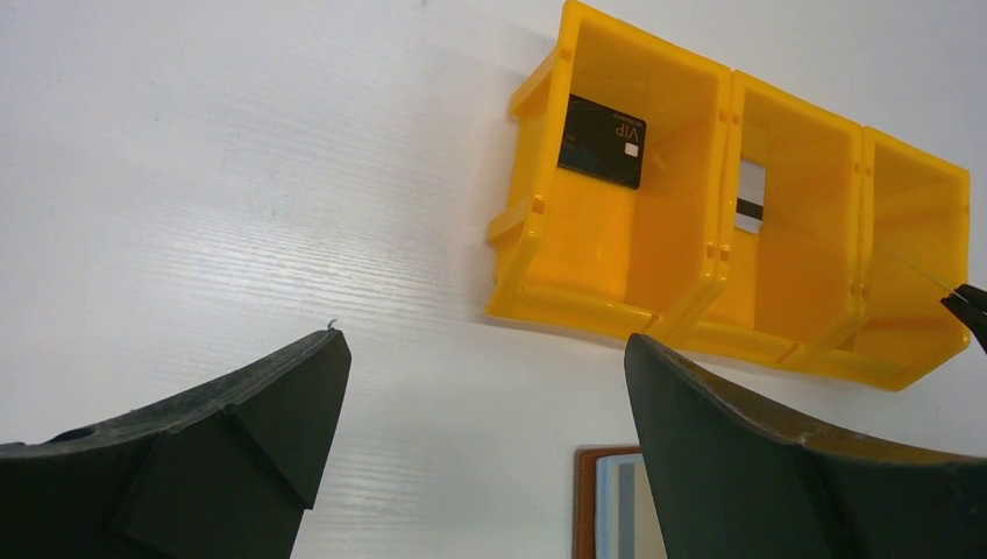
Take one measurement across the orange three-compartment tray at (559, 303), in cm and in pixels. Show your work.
Physical size ≈ 18.2 cm
Opposite edges: (715, 355), (765, 83)
Size in pixels = √((765 − 715)² + (355 − 83)²) = 277 px
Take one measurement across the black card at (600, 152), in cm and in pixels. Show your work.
Physical size ≈ 5.3 cm
Opposite edges: (593, 177), (613, 109)
Size in pixels = √((613 − 593)² + (177 − 109)²) = 71 px
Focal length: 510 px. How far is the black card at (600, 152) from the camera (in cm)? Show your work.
Depth = focal length × physical size / size in pixels = 510 × 5.3 / 71 = 38.1 cm
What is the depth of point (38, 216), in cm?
24.8
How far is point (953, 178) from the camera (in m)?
0.383
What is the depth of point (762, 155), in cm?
39.5
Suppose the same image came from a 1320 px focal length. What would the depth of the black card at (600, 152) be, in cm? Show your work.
Depth = focal length × physical size / size in pixels = 1320 × 5.3 / 71 = 98.5 cm
